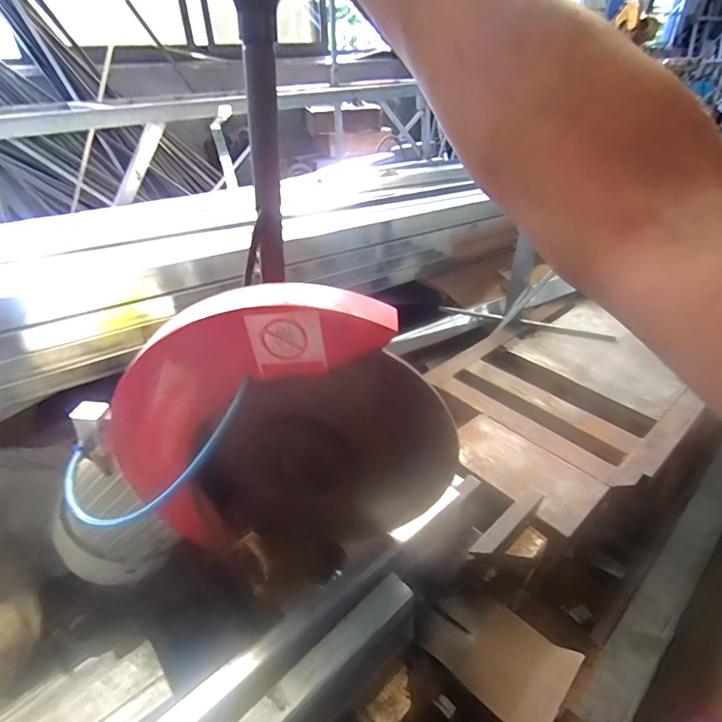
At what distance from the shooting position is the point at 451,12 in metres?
0.216

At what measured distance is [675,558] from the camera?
2.941 feet

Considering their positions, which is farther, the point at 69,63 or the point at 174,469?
the point at 69,63

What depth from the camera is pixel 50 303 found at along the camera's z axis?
81.4 centimetres

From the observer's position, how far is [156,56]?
224.0 cm

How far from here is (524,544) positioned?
1.650ft

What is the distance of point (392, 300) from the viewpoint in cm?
118.2

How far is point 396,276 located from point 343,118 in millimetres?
1786

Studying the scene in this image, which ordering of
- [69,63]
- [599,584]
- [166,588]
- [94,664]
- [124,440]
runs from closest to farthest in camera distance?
[124,440] < [94,664] < [166,588] < [599,584] < [69,63]

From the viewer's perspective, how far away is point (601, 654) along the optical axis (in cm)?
59.8

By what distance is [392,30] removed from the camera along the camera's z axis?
24.4 cm

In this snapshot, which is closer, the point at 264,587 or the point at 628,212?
the point at 628,212

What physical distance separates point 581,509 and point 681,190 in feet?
1.654

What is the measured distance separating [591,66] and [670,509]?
3.421 feet

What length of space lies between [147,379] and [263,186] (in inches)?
6.93

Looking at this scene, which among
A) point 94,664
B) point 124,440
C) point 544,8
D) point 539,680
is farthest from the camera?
point 94,664

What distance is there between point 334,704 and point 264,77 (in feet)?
1.643

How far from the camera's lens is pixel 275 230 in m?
0.372

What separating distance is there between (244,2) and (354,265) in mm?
863

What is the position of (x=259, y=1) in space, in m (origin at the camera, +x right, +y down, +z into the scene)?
(-0.065, -0.230, 0.280)

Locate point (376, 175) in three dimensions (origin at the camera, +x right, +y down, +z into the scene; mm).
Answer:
(59, -709, 1668)

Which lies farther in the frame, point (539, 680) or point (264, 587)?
point (264, 587)

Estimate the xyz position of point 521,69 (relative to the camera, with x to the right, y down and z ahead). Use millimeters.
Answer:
(75, -136, 203)
